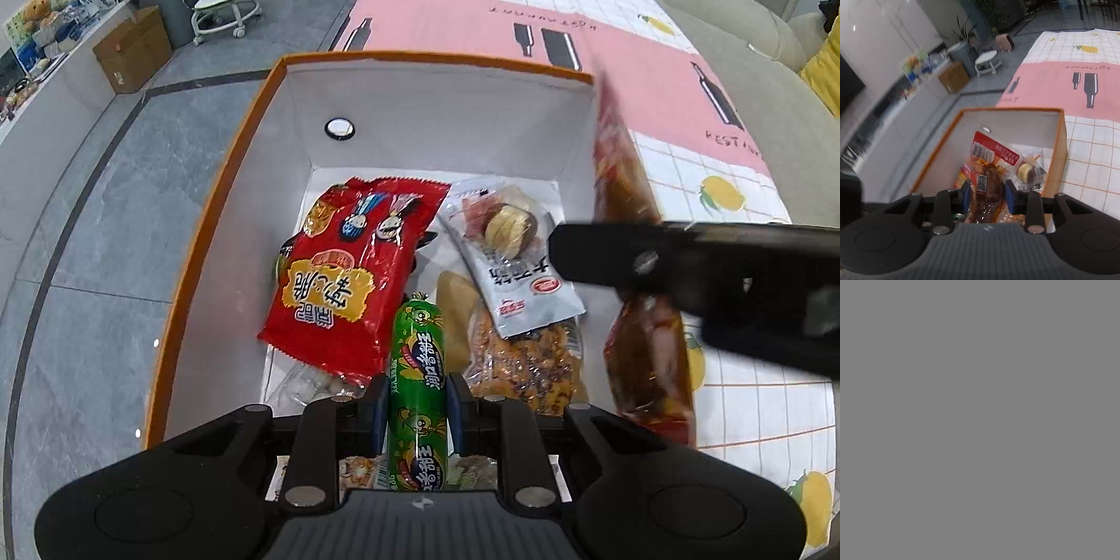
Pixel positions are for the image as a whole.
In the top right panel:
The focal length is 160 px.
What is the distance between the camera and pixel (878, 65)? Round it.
~128cm
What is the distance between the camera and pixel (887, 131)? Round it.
~126cm
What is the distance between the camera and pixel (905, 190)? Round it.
~110cm
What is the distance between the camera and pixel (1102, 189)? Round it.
~22cm
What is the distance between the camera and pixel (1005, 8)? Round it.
~231cm
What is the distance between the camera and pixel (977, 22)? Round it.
~227cm
